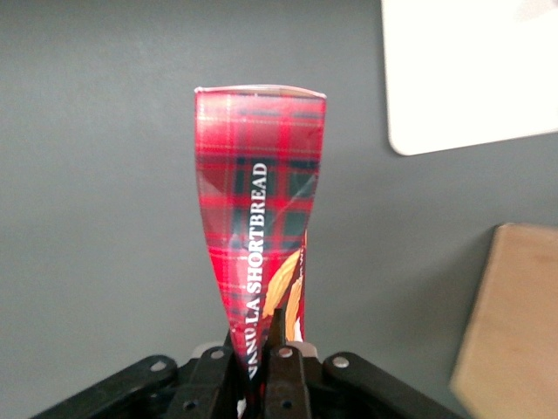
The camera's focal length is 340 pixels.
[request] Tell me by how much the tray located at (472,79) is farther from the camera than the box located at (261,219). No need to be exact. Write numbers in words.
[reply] four hundred nineteen millimetres
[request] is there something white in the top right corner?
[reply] yes
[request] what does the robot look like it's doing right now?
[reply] holding up a snack packet
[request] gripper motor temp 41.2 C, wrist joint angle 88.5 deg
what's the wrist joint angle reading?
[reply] 88.5 deg
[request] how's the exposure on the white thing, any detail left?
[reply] overexposed, mostly blown out
